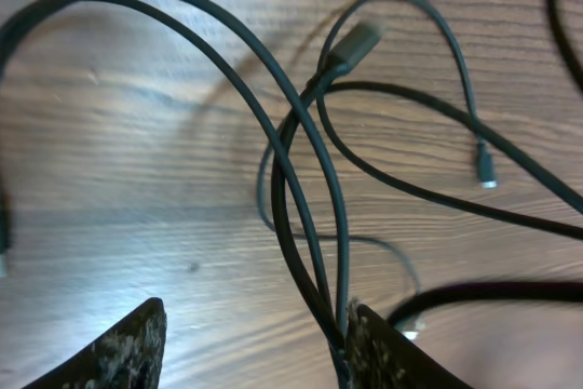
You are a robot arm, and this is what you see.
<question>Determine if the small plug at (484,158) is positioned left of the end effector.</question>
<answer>Nope.</answer>
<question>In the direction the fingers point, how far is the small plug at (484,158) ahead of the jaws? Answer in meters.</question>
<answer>0.212</answer>
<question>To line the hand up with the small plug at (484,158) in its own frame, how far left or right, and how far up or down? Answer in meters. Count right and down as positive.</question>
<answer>(0.191, 0.031)</answer>
